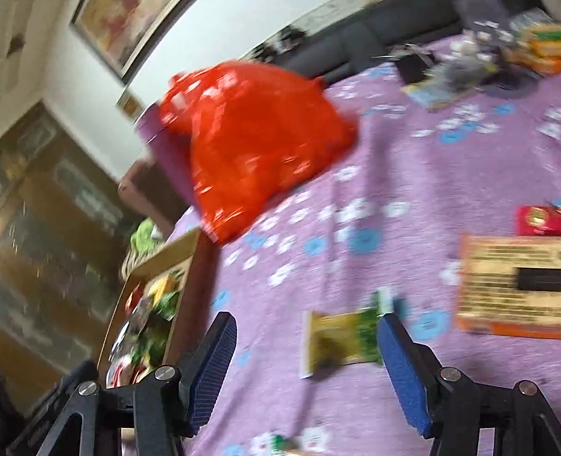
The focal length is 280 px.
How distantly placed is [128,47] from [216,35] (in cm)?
85.6

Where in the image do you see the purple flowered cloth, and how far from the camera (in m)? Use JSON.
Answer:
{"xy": [402, 165], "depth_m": 0.265}

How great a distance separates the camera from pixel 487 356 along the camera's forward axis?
0.11 metres

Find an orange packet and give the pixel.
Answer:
(549,285)

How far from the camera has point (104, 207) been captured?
117.23 inches

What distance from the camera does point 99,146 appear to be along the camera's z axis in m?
2.81

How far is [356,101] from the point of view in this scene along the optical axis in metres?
0.45

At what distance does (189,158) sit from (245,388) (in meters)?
0.39

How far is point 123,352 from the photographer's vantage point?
29.2 cm

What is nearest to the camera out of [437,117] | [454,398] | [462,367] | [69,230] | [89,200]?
[454,398]

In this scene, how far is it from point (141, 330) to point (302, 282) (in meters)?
0.20

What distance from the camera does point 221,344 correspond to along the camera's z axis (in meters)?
0.10

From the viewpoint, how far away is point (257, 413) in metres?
0.18

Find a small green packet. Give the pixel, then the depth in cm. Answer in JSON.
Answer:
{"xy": [342, 340], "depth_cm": 16.4}

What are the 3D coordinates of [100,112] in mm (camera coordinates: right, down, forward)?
(-1938, -1237, 2381)

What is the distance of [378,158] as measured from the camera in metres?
0.28

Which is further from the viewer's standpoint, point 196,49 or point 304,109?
point 196,49

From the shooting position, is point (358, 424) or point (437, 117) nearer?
point (358, 424)

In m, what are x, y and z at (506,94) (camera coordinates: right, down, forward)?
(0.260, -0.166, 0.226)

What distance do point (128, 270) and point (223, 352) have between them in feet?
8.76
